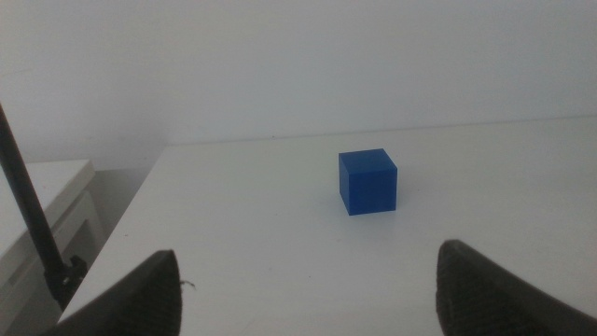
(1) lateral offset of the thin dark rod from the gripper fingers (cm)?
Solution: 28.0 left
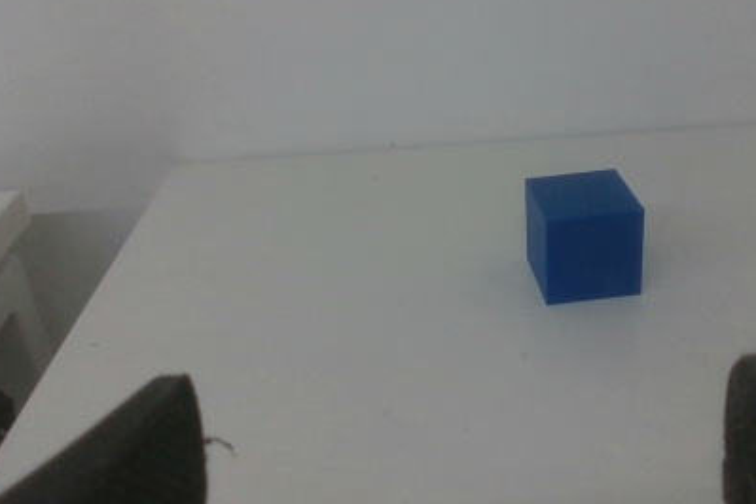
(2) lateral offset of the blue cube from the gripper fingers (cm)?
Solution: 6.7 right
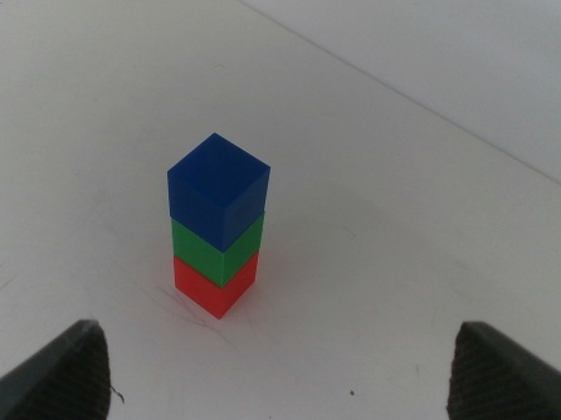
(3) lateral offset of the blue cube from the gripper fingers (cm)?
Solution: 2.9 left
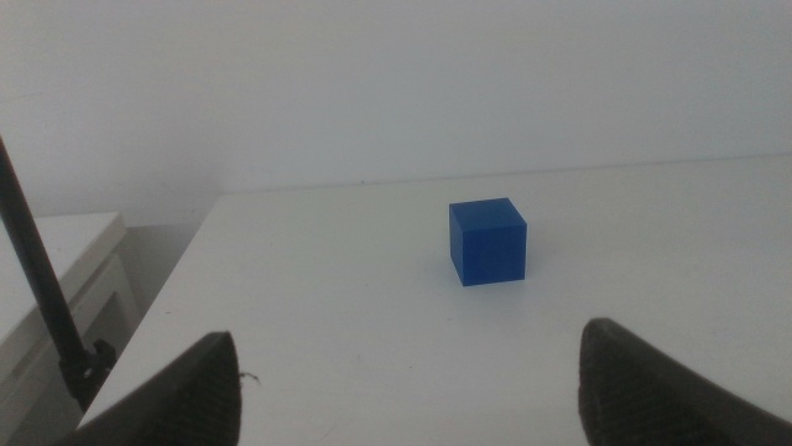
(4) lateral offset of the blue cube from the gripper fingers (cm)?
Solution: 6.5 right
